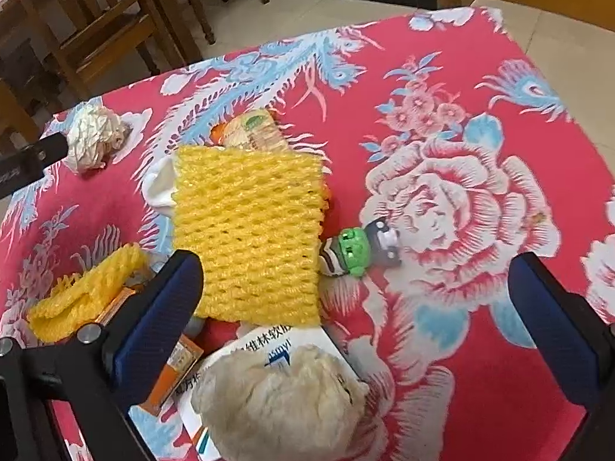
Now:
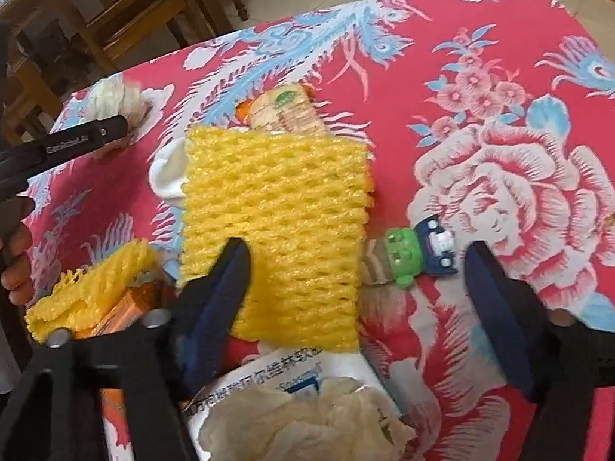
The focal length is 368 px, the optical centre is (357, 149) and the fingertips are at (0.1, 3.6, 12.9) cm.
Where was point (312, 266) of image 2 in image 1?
[280, 255]
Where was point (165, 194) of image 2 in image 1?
[156, 204]
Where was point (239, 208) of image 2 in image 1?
[220, 212]
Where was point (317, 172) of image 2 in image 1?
[282, 180]
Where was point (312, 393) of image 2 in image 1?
[284, 364]
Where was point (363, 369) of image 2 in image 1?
[325, 342]
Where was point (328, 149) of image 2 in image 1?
[291, 162]
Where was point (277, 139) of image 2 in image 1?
[251, 155]
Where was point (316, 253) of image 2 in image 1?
[283, 245]
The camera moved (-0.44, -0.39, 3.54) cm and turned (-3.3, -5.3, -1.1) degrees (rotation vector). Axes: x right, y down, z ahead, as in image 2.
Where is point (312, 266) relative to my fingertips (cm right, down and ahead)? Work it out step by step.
Same point in image 1: (280, 255)
Lens distortion: small
Without the rotation = (280, 255) rotated by (3.3, 5.3, 1.1) degrees = (314, 230)
Parallax in y = 230 - 266 = -36 px
Pixels from centre = 230 - 149 = 81 px
Depth = (focal length * move down - pixels from centre * move ahead) / parallax = (368 * (-0.39) - 81 * 3.54) / (-36) = (-143.52 - 286.74) / (-36) = -430.26 / (-36) = 12.0 cm
Right of the camera ~ -1.5 cm
Down from the camera ~ 4.0 cm
From the fingertips = (right, down, depth) - fingertips = (-1.5, 4.0, 12.0) - (0.1, 3.6, 12.9) = (-1.6, 0.4, -0.9) cm
Between the fingers? yes
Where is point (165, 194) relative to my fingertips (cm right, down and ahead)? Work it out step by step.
Same point in image 1: (156, 204)
Lens distortion: too large to triangulate
Estimated depth ~ 15.4 cm
Right of the camera ~ -8.9 cm
Down from the camera ~ 2.1 cm
From the fingertips = (right, down, depth) - fingertips = (-8.9, 2.1, 15.4) - (0.1, 3.6, 12.9) = (-9.0, -1.5, 2.5) cm
Between the fingers? no
